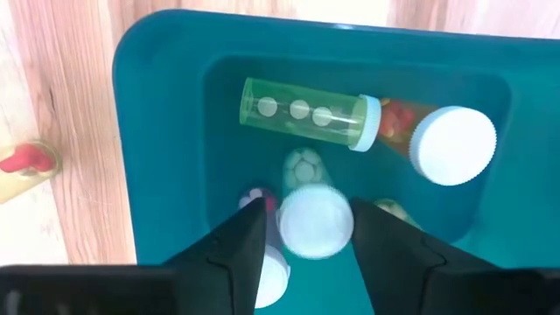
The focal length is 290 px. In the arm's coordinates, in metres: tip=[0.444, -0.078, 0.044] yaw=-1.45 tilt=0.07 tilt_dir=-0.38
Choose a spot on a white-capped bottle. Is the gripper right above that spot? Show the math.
White-capped bottle: at (313, 220)
Spot straight below the gripper: (310, 207)
Offset right in the image ≈ 0.000 m
Offset up in the image ≈ 0.001 m
Image right, in the arm's axes = (cos(yaw), sin(yaw)) = (cos(-1.45), sin(-1.45)) = (0.121, -0.993)
Image up, in the arm's axes = (-sin(yaw), cos(yaw)) = (0.993, 0.121)
Move = offset right * image right + offset up * image up = 0.000 * (0.121, -0.993) + 0.001 * (0.993, 0.121) = (0.001, 0.000) m
Goal = tip + move = (0.444, -0.078) + (0.001, 0.000) = (0.445, -0.078) m
Distance to move = sqrt(0.001^2 + 0.000^2) = 0.001 m
Lined up (within 0.02 m)? 0.001 < 0.02, so yes
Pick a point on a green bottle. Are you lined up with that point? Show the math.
Green bottle: at (305, 114)
Spot straight below the gripper: (310, 207)
Offset right in the image ≈ 0.003 m
Offset up in the image ≈ 0.030 m
Image right, in the arm's axes = (cos(yaw), sin(yaw)) = (cos(-1.45), sin(-1.45)) = (0.121, -0.993)
Image up, in the arm's axes = (-sin(yaw), cos(yaw)) = (0.993, 0.121)
Move = offset right * image right + offset up * image up = 0.003 * (0.121, -0.993) + 0.030 * (0.993, 0.121) = (0.030, 0.001) m
Goal = tip + move = (0.444, -0.078) + (0.030, 0.001) = (0.474, -0.077) m
Distance to move = sqrt(0.030^2 + 0.001^2) = 0.030 m
Lined up (within 0.02 m)? 0.030 >= 0.02, so no
